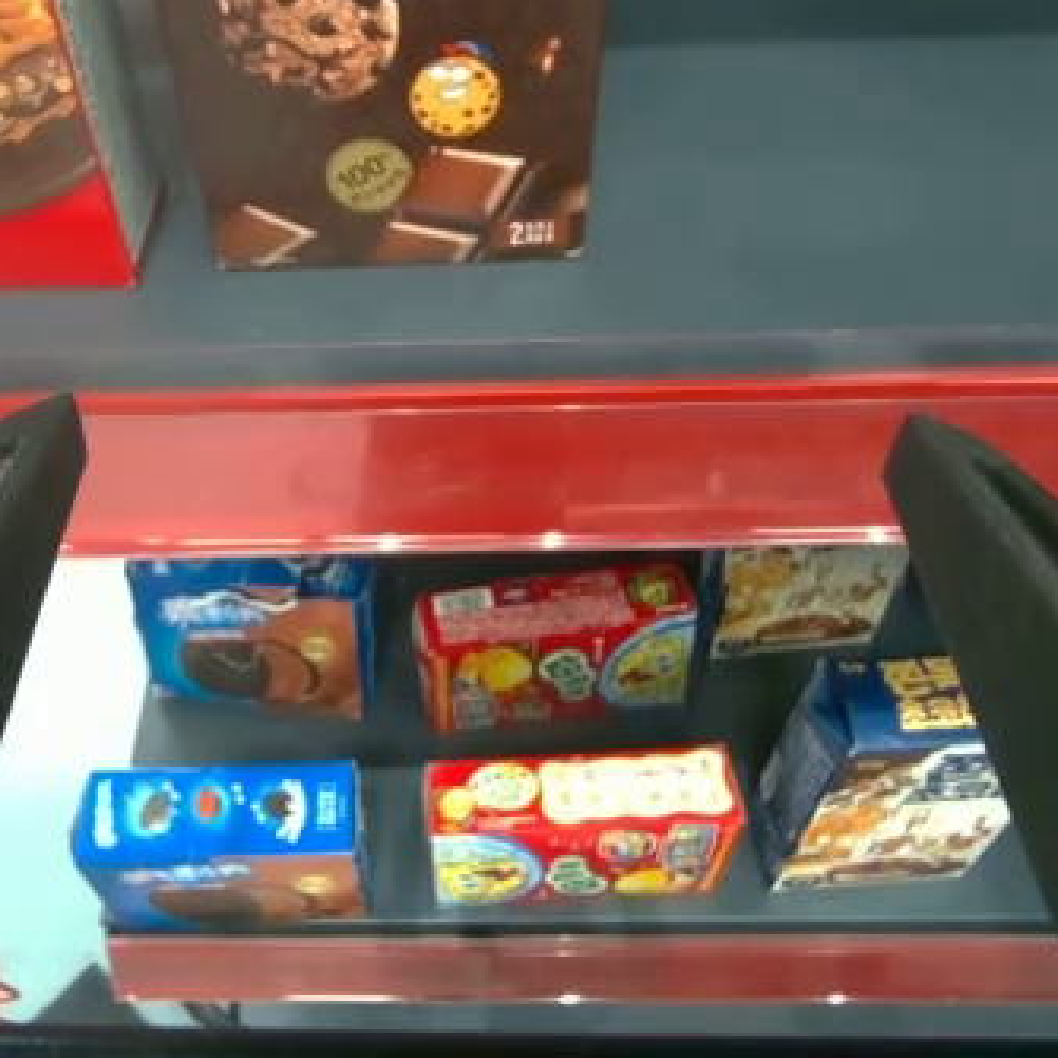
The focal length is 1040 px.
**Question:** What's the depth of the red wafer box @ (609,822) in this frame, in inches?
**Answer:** Approx. 18.0 inches

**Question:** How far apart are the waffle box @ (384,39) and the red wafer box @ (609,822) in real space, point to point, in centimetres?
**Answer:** Approx. 35.7 centimetres

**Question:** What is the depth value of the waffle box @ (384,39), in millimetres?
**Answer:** Approx. 199 millimetres

